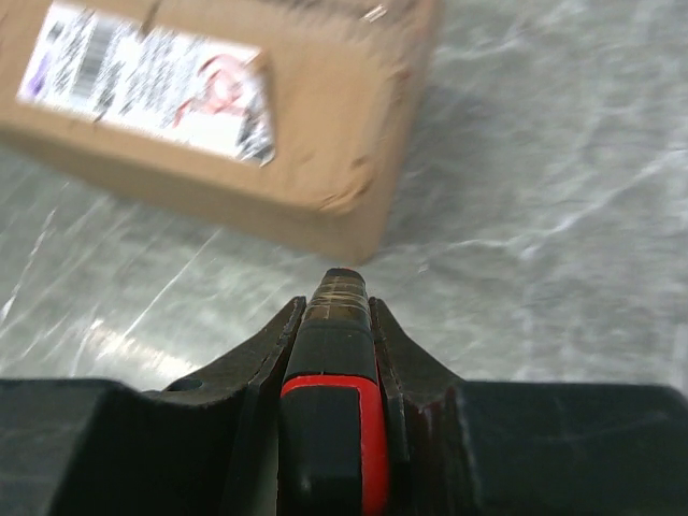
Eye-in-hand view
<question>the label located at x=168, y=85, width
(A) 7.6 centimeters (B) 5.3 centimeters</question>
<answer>B</answer>
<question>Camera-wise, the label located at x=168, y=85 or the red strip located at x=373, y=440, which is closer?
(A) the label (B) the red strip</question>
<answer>B</answer>
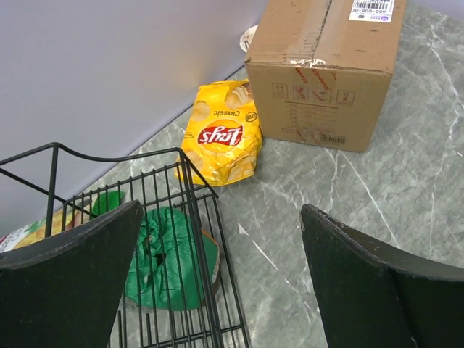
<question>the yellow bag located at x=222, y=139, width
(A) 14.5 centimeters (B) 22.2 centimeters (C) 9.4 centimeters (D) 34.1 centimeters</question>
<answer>A</answer>
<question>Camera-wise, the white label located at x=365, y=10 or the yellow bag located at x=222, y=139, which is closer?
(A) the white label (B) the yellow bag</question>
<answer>A</answer>
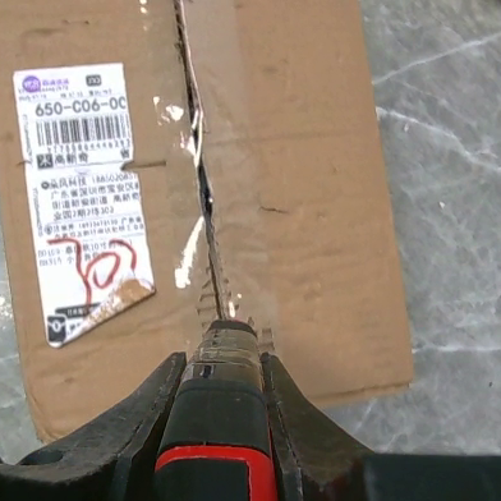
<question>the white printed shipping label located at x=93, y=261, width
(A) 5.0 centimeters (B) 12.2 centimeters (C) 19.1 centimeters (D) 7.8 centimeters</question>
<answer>A</answer>
